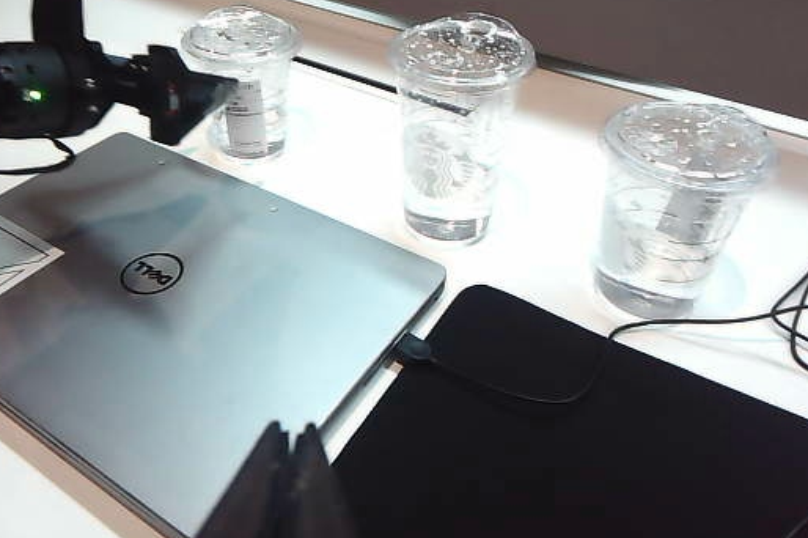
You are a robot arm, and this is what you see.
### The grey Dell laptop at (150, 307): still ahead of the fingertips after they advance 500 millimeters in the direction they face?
No

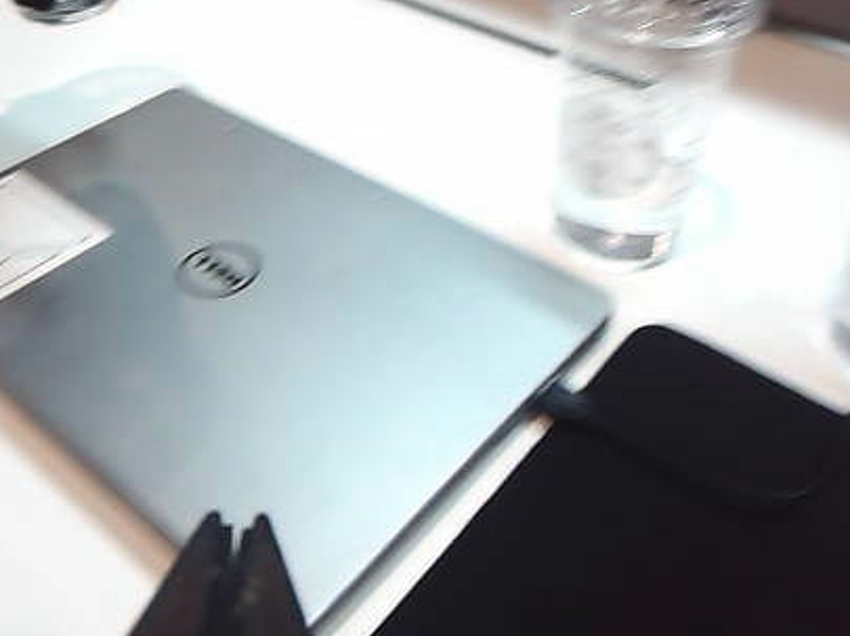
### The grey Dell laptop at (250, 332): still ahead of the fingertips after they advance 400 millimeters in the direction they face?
No

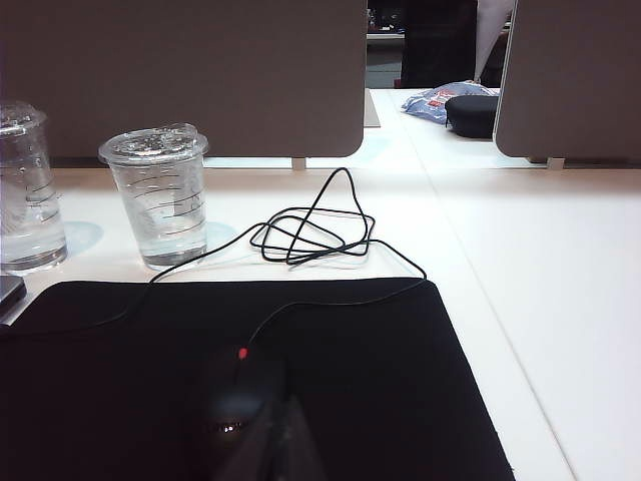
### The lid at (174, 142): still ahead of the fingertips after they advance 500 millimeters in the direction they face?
No

